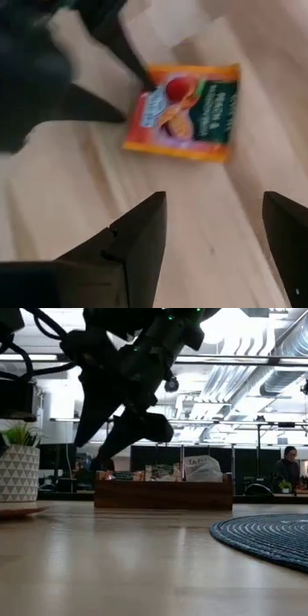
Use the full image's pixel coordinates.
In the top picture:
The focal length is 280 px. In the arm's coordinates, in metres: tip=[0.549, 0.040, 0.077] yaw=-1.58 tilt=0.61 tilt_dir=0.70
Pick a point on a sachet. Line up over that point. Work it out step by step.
Sachet: pixel (184, 112)
Where the gripper would land: (256, 194)
Gap right in the image ≈ -0.049 m
Gap up in the image ≈ 0.057 m
Image right, in the arm's axes = (cos(yaw), sin(yaw)) = (cos(-1.58), sin(-1.58)) = (-0.009, -1.000)
Image up, in the arm's axes = (-sin(yaw), cos(yaw)) = (1.000, -0.009)
Move = gap right × image right + gap up × image up = -0.049 × (-0.009, -1.000) + 0.057 × (1.000, -0.009) = (0.057, 0.048) m
Goal = tip + move = (0.549, 0.040) + (0.057, 0.048) = (0.606, 0.088) m
Distance to move = √(0.057² + 0.048²) = 0.075 m
Lined up to begin with (within 0.02 m)? 0.075 ≥ 0.02, so no
